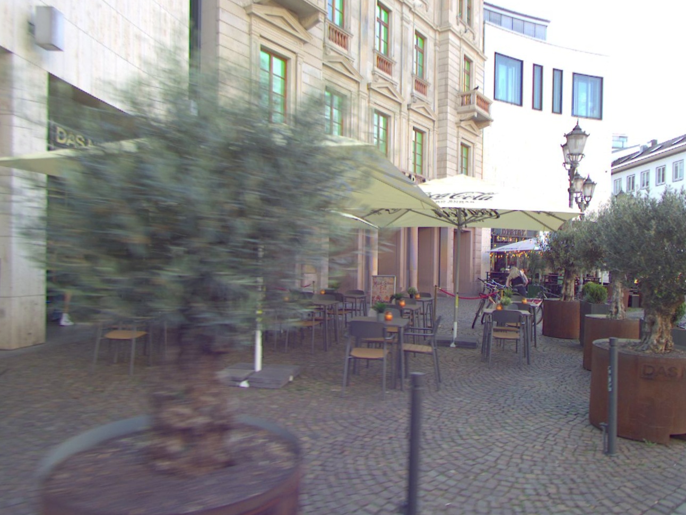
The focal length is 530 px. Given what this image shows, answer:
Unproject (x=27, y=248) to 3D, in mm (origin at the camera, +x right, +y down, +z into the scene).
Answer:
(-893, -22, 1580)

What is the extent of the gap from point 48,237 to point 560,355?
821cm

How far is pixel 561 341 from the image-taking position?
995cm

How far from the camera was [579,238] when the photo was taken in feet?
25.0

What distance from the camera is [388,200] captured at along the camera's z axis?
25.8 ft

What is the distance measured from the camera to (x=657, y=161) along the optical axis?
4429 cm

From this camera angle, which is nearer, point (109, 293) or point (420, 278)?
point (109, 293)

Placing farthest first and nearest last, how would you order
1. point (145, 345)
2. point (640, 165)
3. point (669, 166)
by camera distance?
1. point (640, 165)
2. point (669, 166)
3. point (145, 345)

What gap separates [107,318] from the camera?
67.1 inches

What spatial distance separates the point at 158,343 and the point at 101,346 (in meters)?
1.04

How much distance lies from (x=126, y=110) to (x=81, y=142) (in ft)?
0.67

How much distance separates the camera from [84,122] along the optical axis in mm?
1910

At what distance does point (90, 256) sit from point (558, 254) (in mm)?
10650

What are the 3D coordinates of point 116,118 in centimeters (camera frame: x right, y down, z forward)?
(-76, -45, 185)

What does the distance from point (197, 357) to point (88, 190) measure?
6018 mm

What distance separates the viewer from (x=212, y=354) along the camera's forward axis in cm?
774

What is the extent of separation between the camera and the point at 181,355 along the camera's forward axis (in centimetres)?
789

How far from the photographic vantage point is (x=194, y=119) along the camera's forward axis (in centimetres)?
191

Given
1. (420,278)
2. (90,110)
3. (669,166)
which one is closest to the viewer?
(90,110)

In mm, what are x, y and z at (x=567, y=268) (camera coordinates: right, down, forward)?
(4901, 230, 11077)

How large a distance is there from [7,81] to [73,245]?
586mm

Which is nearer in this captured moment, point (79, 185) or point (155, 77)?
point (79, 185)

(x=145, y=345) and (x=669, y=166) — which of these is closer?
(x=145, y=345)
